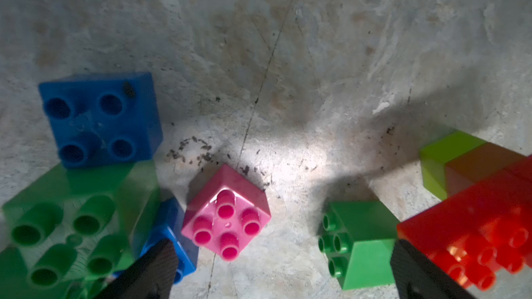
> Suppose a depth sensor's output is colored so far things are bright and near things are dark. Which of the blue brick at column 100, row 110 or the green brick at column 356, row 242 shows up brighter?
The green brick
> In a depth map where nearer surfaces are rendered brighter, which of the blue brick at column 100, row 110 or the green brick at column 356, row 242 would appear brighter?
The blue brick
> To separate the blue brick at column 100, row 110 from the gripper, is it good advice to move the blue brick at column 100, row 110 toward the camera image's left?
Yes
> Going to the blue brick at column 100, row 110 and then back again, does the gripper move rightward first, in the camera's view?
No
